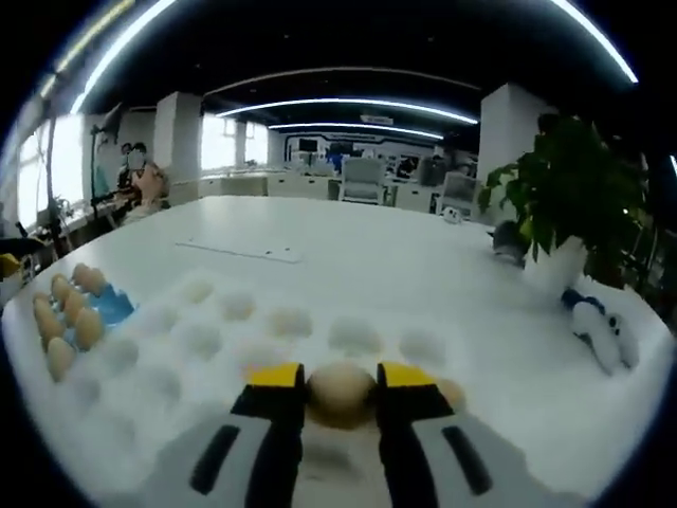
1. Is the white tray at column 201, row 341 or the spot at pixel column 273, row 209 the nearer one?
white tray at column 201, row 341
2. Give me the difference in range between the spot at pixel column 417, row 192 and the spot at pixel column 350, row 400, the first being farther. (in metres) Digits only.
2.191
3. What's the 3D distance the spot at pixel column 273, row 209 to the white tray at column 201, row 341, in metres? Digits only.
0.664
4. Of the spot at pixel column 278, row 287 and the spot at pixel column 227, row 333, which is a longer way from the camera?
spot at pixel column 278, row 287
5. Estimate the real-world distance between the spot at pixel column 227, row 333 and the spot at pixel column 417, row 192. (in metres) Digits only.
2.457
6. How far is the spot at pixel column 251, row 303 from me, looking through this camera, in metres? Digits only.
0.241
